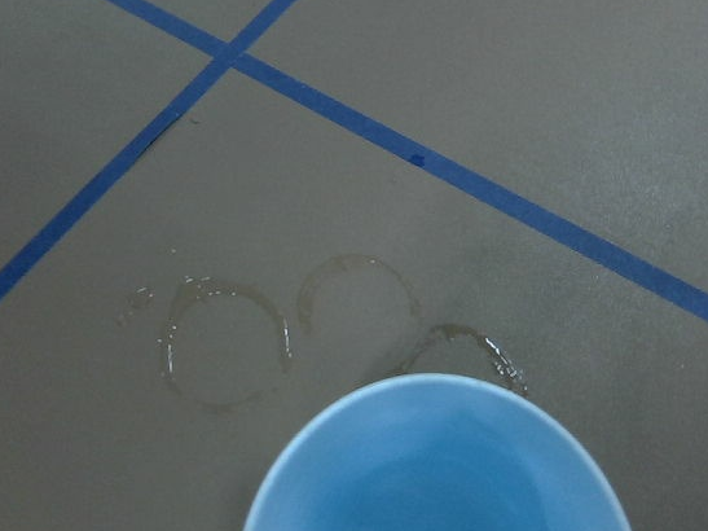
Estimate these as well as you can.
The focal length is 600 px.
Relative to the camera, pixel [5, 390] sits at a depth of 22.1 cm.
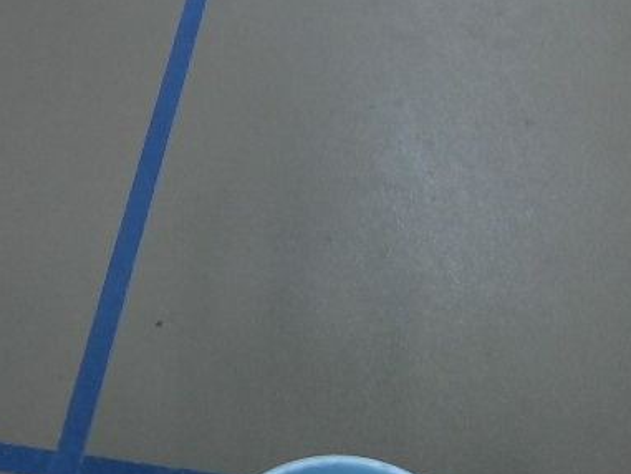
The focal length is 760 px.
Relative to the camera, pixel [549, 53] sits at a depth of 33.9 cm.
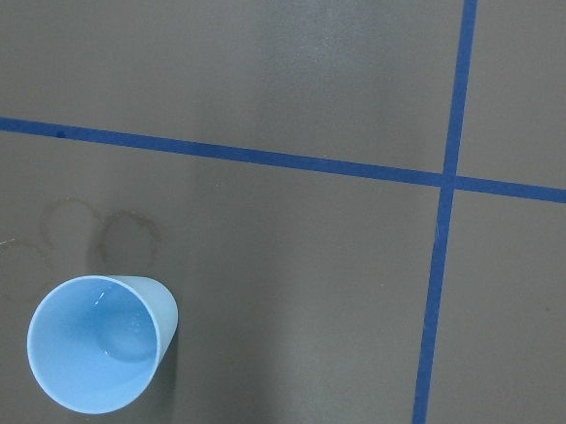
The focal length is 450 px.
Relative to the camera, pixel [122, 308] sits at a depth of 33.1 cm.
